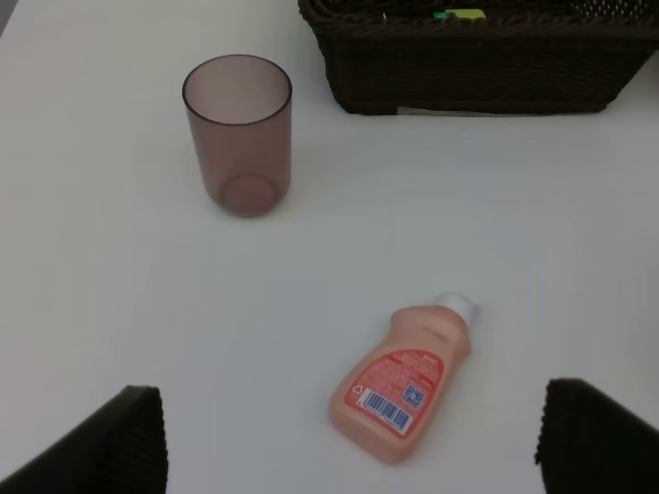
Operator: Could you estimate how far the dark basket at column 541, row 57 is from the camera? Reply in plain English.
Robot: It's roughly 47.4 centimeters from the lens.
Operator: Tell me the distance between the camera and the pink bottle at column 385, row 403. Reply in plain English.
Robot: 35.5 centimeters from the camera.
Operator: What gripper opening do I need for the mauve cup at column 237, row 95? Reply in plain English.
Robot: Around 6.3 centimeters across.
Operator: How wide should I open the fingers to get around the pink bottle at column 385, row 403? Reply in plain English.
Robot: Around 4.7 centimeters, I'd say.
Operator: How long does the pink bottle at column 385, row 403 measure from end to end? Reply in plain English.
Robot: That's around 11.5 centimeters.
Operator: Need depth of the mauve cup at column 237, row 95 from the camera. Reply in plain English.
Robot: The mauve cup at column 237, row 95 sits about 43.8 centimeters away.
